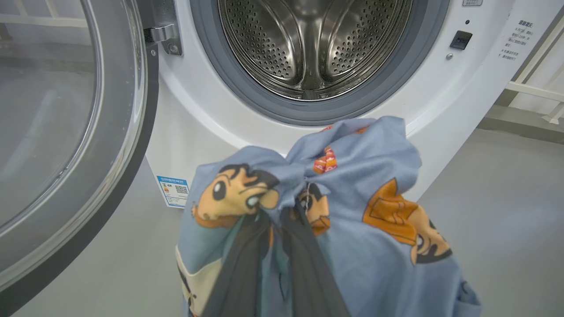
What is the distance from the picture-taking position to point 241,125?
36.6cm

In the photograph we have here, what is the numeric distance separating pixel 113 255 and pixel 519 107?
180.5 centimetres

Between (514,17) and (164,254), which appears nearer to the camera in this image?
(514,17)

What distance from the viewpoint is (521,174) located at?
77.9cm

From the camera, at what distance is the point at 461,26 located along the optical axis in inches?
10.00

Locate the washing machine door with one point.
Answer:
[110,176]

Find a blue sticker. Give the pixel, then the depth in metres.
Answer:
(172, 191), 0.478 metres

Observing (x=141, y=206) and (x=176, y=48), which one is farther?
(x=141, y=206)

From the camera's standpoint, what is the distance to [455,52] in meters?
0.273

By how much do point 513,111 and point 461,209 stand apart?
0.879 m

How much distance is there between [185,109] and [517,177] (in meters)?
1.116

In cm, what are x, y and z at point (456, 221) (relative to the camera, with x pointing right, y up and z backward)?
(48.2, -18.7, -58.6)

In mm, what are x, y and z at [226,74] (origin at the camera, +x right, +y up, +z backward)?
(-79, 114, -309)

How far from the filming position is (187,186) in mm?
464

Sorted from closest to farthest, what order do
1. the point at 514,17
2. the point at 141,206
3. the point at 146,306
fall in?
the point at 514,17 < the point at 146,306 < the point at 141,206

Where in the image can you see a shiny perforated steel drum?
[313, 39]

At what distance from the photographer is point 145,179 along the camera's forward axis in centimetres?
58.7

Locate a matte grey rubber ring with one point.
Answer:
[207,44]

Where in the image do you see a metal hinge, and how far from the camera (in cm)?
[165,37], 25.4 cm

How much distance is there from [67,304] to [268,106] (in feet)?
1.650

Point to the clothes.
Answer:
[379, 176]

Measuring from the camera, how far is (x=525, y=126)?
1.082 m

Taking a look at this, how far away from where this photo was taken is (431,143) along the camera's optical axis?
13.84 inches
